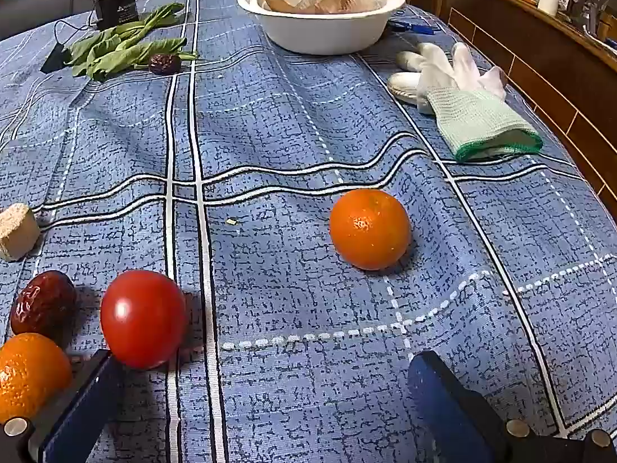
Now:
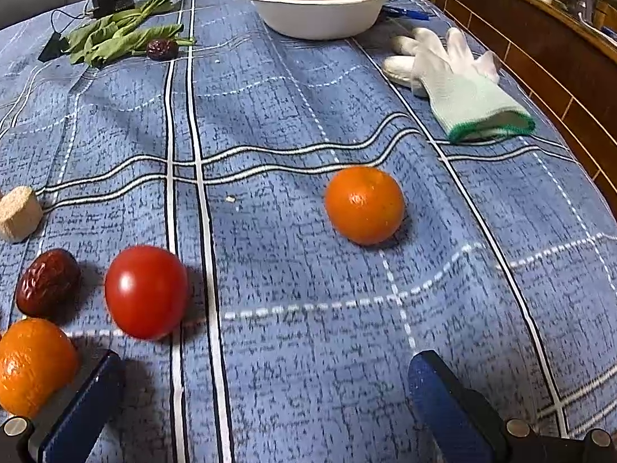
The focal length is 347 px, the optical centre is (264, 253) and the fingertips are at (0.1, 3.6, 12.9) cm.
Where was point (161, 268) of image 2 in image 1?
[159, 294]
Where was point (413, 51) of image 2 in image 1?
[419, 67]
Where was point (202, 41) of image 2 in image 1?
[205, 56]
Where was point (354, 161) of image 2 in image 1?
[359, 182]
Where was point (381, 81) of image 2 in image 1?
[386, 98]
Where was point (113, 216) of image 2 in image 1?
[111, 237]
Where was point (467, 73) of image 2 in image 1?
[473, 90]
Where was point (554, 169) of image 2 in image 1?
[562, 188]
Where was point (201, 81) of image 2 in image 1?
[203, 97]
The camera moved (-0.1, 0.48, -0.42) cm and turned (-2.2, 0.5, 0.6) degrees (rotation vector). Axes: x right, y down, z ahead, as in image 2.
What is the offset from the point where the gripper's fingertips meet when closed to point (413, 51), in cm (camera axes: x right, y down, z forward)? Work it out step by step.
Match in image 1: (419, 67)
Lens distortion: too large to triangulate
Estimated depth ≈ 22.1 cm
Right of the camera ≈ 11.8 cm
Down from the camera ≈ -16.0 cm
Offset = (right, down, depth) - fingertips = (11.8, -16.0, 22.1) - (0.1, 3.6, 12.9) = (11.7, -19.6, 9.2) cm
Between the fingers? no
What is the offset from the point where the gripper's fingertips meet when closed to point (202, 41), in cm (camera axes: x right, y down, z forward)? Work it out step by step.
Match in image 1: (205, 56)
Lens distortion: too large to triangulate
Estimated depth ≈ 26.2 cm
Right of the camera ≈ -5.5 cm
Down from the camera ≈ -18.8 cm
Offset = (right, down, depth) - fingertips = (-5.5, -18.8, 26.2) - (0.1, 3.6, 12.9) = (-5.6, -22.4, 13.3) cm
Between the fingers? no
